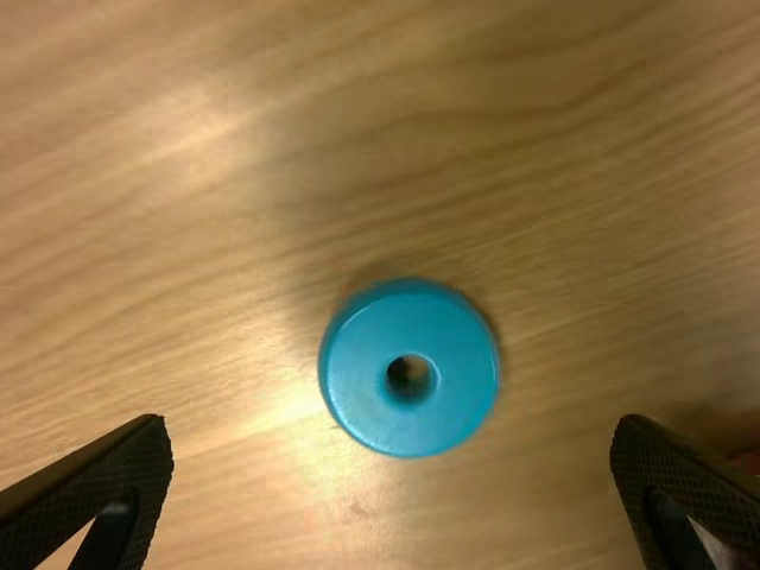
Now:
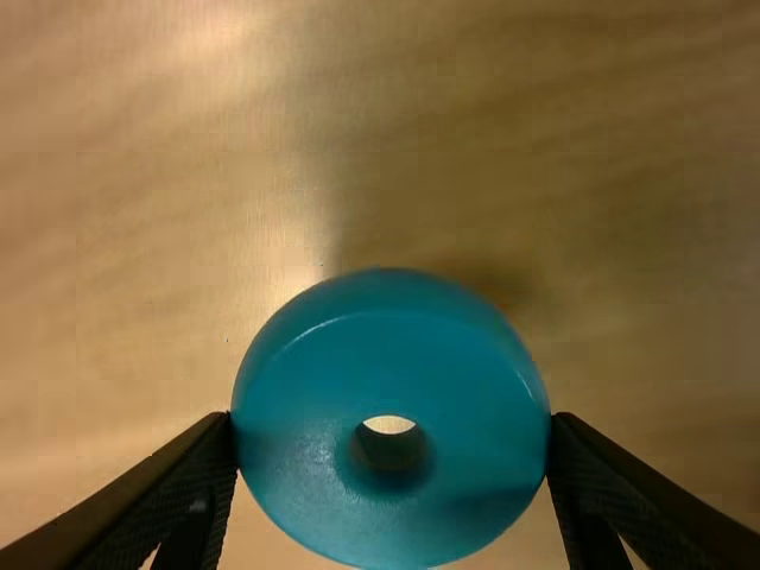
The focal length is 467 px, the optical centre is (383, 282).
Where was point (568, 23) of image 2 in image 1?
[464, 114]
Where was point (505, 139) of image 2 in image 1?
[429, 197]
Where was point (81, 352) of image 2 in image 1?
[83, 394]
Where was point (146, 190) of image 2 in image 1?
[149, 250]
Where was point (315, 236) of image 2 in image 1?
[287, 280]
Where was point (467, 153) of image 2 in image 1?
[401, 209]
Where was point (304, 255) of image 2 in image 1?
[278, 296]
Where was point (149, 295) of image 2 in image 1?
[147, 338]
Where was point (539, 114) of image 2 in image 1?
[452, 178]
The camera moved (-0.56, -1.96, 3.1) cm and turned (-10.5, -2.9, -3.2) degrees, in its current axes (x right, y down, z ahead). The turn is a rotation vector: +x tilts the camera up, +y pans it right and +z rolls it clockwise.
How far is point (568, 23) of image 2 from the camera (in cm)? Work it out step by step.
Same point in image 1: (464, 114)
Lens distortion: small
With the camera's turn undone = (464, 114) rotated by (10.5, 2.9, 3.2) degrees = (510, 13)
Shift in x = 510 - 568 = -58 px
Pixels from centre = 510 - 383 = 127 px
Depth = (focal length · move right - pixels from centre · move ahead) / shift = (467 · (-0.56) - 127 · 3.1) / (-58) = (-261.52 - 393.7) / (-58) = -655.22 / (-58) = 11.3 cm
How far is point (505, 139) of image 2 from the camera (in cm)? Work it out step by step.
Same point in image 1: (429, 197)
Lens distortion: small
With the camera's turn undone = (429, 197) rotated by (10.5, 2.9, 3.2) degrees = (464, 107)
Shift in x = 464 - 505 = -41 px
Pixels from centre = 464 - 383 = 81 px
Depth = (focal length · move right - pixels from centre · move ahead) / shift = (467 · (-0.56) - 81 · 3.1) / (-41) = (-261.52 - 251.1) / (-41) = -512.62 / (-41) = 12.5 cm
